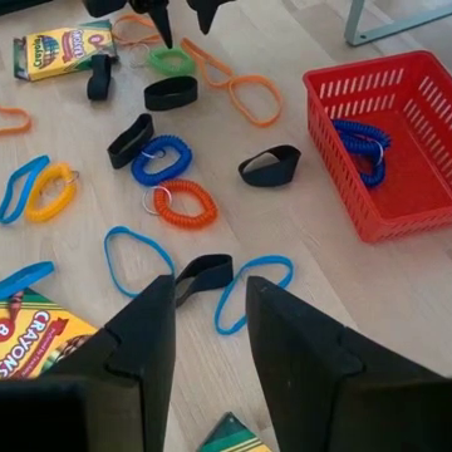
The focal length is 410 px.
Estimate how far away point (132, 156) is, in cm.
37.1
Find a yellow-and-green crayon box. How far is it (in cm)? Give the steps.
Pixel: (55, 52)
Opposite edges: (14, 61), (114, 41)
Span in the image = sqrt((114 - 14)^2 + (61 - 41)^2) = 102 px
True span ≈ 11.3 cm
Distance from the camera = focal length * true span / span in the image = 410 * 11.3 / 102 = 45.4 cm
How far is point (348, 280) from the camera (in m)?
0.305
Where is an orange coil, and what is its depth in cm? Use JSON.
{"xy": [177, 186], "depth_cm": 35.5}
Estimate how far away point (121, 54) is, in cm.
45.6
